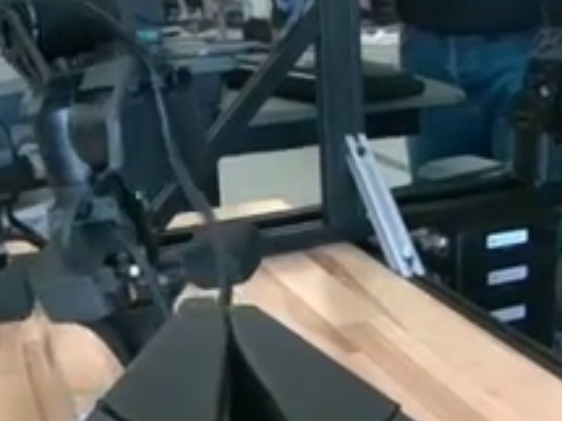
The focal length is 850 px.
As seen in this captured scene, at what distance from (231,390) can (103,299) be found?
1.364ft

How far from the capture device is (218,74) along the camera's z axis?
1.115 meters

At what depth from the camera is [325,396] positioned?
0.261ft

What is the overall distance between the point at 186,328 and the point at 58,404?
1.637 feet

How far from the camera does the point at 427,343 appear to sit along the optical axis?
0.634 metres

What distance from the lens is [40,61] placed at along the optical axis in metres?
0.484

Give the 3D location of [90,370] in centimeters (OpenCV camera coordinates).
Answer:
(-14.0, 11.6, 60.5)

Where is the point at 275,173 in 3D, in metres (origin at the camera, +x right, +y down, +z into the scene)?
(-0.009, -0.039, 0.900)

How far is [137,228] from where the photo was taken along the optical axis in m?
0.478

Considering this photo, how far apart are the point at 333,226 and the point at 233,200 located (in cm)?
11.5

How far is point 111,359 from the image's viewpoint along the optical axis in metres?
0.618

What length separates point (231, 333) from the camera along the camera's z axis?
96 millimetres

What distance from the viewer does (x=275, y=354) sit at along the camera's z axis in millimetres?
90

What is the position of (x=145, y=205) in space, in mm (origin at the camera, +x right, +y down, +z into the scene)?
(-79, -3, 478)

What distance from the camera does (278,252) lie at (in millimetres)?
812
